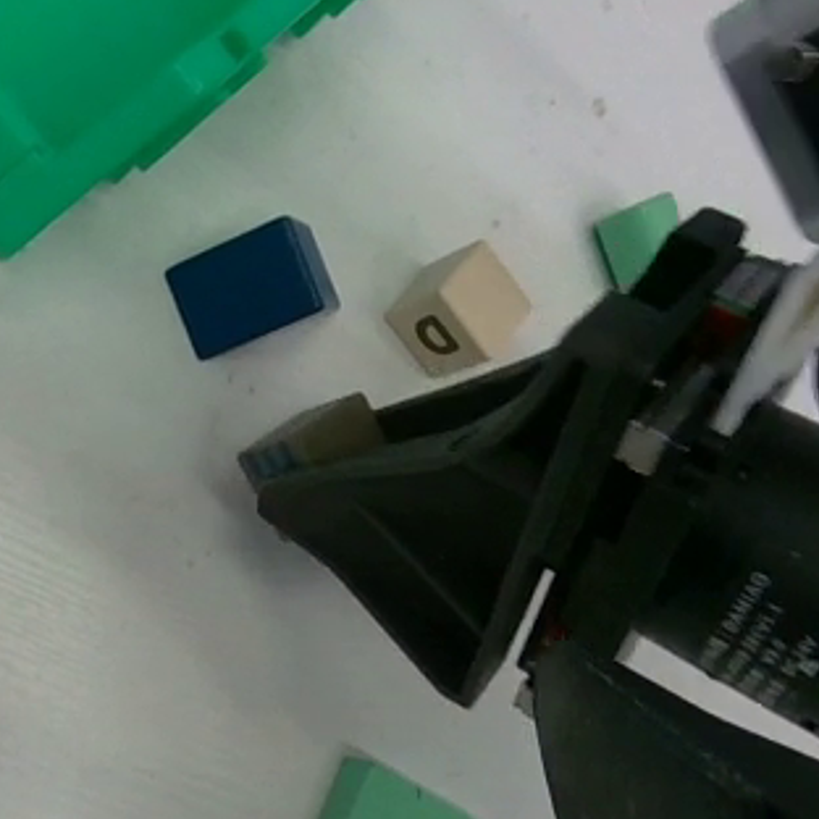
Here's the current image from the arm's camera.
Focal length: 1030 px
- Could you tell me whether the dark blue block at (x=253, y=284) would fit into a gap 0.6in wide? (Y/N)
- N
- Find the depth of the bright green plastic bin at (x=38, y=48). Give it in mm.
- 287mm
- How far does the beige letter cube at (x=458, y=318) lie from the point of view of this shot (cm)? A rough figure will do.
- 33cm
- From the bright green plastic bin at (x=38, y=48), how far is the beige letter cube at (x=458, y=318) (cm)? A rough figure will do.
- 15cm
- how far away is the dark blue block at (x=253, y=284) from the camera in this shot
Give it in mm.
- 300mm
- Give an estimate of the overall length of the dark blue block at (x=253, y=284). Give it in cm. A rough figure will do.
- 4cm
